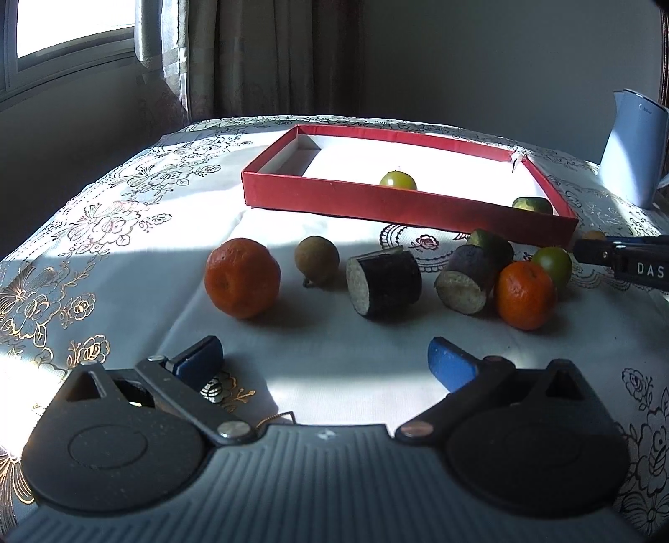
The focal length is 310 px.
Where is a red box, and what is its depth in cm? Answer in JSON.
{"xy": [275, 183], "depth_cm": 25.4}
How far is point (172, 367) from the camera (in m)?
0.097
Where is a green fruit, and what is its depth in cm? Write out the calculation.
Location: (398, 180)
Endpoints: (383, 177), (415, 182)
Size in pixels = sqrt((415 - 383)^2 + (182 - 177)^2) = 32 px
Actual size ≈ 2.9 cm
Distance = focal length * actual size / size in pixels = 310 * 2.9 / 32 = 28.1 cm
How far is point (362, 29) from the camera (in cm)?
104.1
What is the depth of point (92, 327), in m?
0.158
